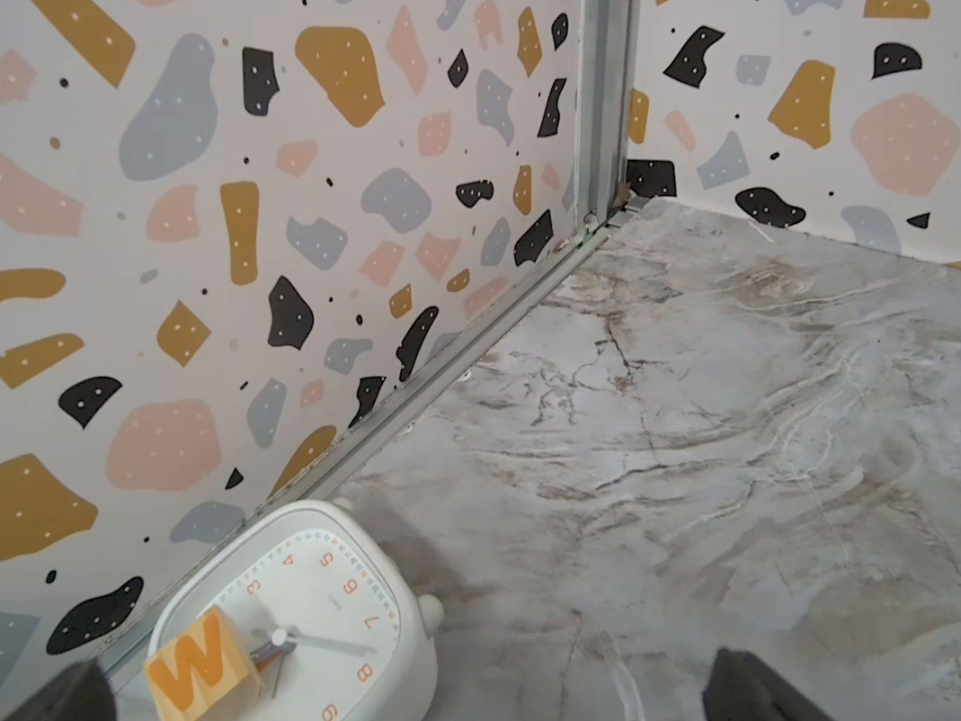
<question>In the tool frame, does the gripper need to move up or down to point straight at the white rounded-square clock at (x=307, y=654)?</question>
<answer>Down</answer>
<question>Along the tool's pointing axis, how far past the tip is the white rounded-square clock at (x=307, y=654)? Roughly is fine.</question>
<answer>Around 9 cm</answer>
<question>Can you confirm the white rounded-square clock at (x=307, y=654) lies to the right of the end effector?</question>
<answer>Nope</answer>
